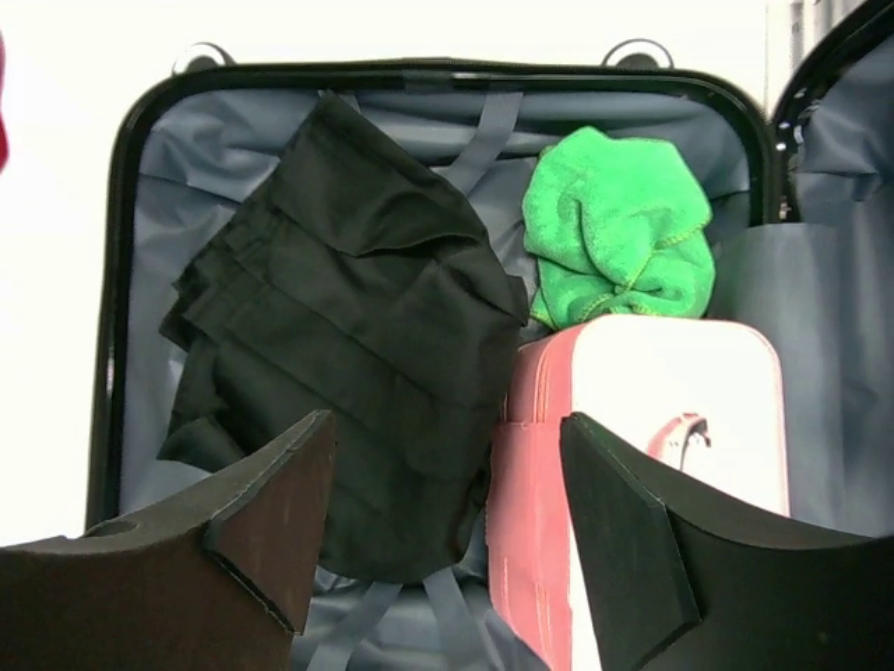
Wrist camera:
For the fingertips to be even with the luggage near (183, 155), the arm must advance 272 millimetres.
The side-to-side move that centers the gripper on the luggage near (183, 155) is 188 millimetres to the left.
